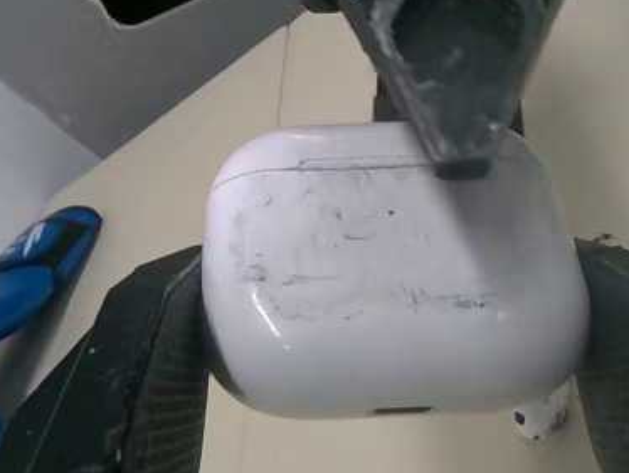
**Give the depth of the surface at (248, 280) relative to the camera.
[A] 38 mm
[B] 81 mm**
[B] 81 mm

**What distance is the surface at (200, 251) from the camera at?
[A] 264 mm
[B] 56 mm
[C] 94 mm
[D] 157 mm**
[C] 94 mm

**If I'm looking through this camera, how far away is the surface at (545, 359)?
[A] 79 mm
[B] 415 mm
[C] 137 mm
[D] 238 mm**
[A] 79 mm

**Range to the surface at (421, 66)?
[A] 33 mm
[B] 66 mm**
[B] 66 mm

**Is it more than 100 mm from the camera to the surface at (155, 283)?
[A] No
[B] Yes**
[A] No

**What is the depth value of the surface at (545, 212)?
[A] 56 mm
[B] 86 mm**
[B] 86 mm

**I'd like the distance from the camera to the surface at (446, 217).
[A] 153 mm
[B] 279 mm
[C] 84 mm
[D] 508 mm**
[C] 84 mm

